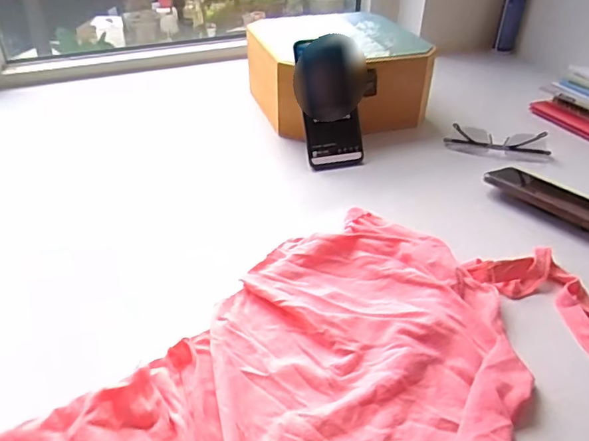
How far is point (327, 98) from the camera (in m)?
0.663
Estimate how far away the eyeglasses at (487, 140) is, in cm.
71.7
